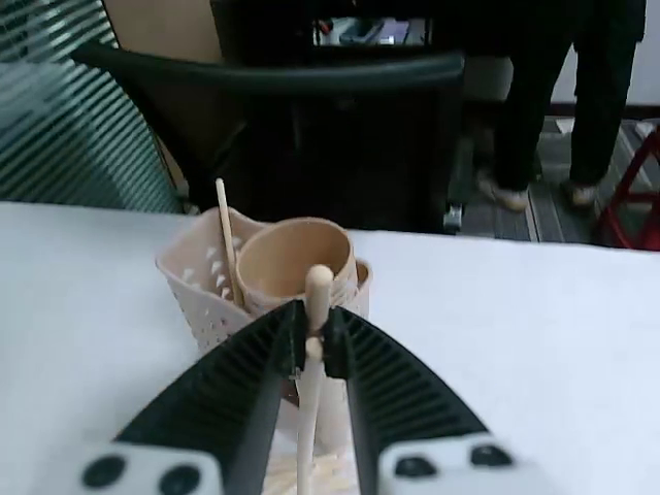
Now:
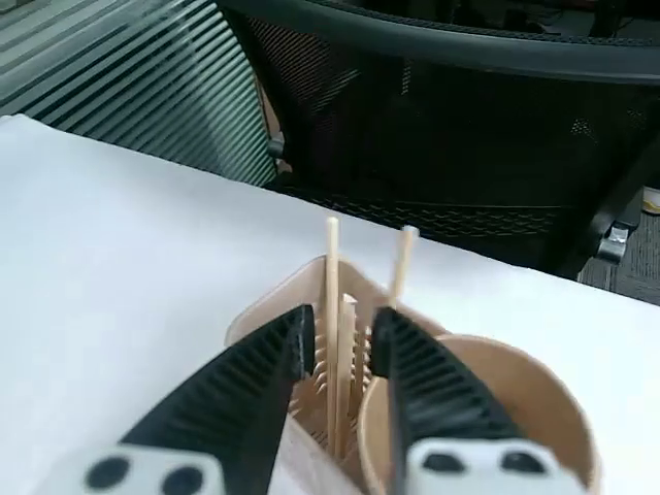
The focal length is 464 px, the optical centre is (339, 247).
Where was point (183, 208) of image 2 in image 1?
[103, 238]
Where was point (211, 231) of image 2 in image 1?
[130, 250]
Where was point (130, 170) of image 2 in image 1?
[53, 218]
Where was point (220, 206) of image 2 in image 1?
[135, 231]
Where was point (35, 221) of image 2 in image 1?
out of view
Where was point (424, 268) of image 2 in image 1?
hidden
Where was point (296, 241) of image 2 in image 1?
hidden
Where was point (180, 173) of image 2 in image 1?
[98, 214]
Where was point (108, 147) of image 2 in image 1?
[31, 205]
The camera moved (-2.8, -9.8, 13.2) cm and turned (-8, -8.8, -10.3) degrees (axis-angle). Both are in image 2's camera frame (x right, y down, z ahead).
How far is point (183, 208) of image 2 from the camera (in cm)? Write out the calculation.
Same point in image 1: (103, 238)
Lens distortion: small
With the camera's turn undone = (103, 238) rotated by (8, 8.8, 10.3) degrees = (194, 141)
Parallax in y = 141 - 208 = -67 px
Pixels from centre = 141 - 247 = -106 px
Depth = (focal length * move down - pixels from centre * move ahead) / parallax = (464 * (-9.8) - (-106) * 13.2) / (-67) = (-4547.2 - (-1399.2)) / (-67) = -3148 / (-67) = 47.0 cm
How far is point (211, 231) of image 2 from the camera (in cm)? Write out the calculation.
Same point in image 1: (130, 250)
Lens distortion: small
With the camera's turn undone = (130, 250) rotated by (8, 8.8, 10.3) degrees = (217, 157)
Parallax in y = 157 - 231 = -74 px
Pixels from centre = 157 - 247 = -90 px
Depth = (focal length * move down - pixels from centre * move ahead) / parallax = (464 * (-9.8) - (-90) * 13.2) / (-74) = (-4547.2 - (-1188)) / (-74) = -3359.2 / (-74) = 45.4 cm
